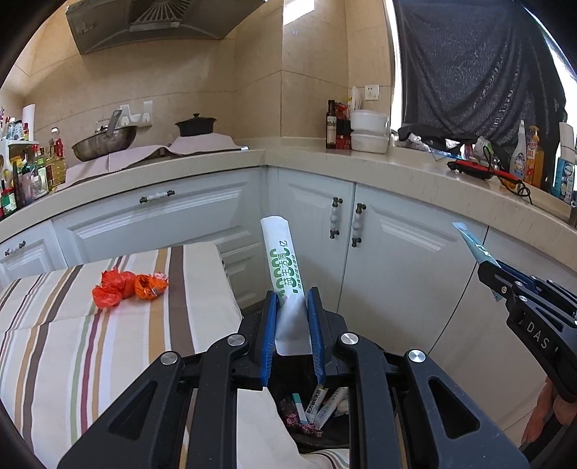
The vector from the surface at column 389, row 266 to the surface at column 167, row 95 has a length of 128.4 cm.
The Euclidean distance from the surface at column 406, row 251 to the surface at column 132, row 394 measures 52.7 cm.
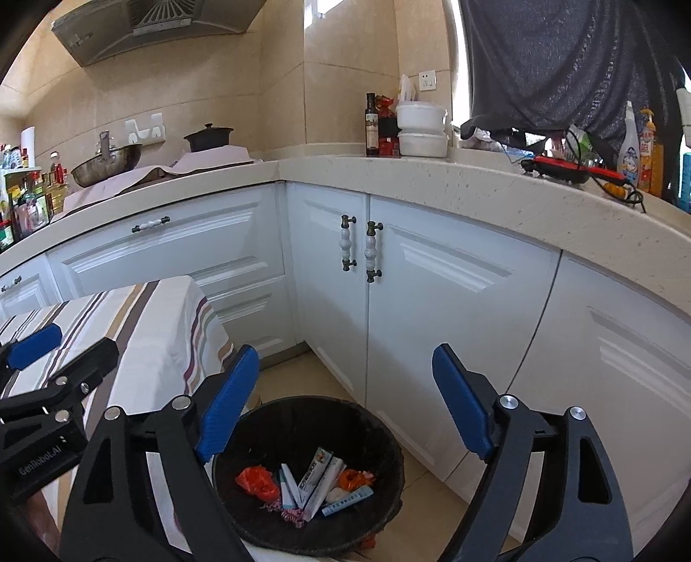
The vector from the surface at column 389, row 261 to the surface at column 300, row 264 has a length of 42.0 cm.
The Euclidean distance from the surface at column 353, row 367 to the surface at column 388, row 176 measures 54.3 cm.
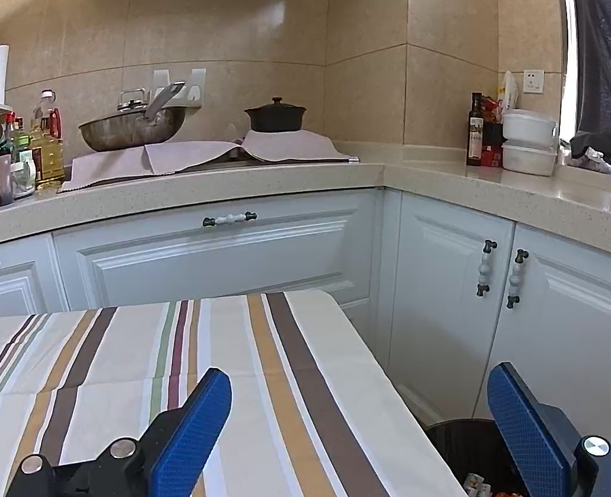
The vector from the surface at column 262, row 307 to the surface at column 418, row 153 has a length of 72.7 cm.
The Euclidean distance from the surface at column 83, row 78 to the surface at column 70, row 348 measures 100.0 cm.
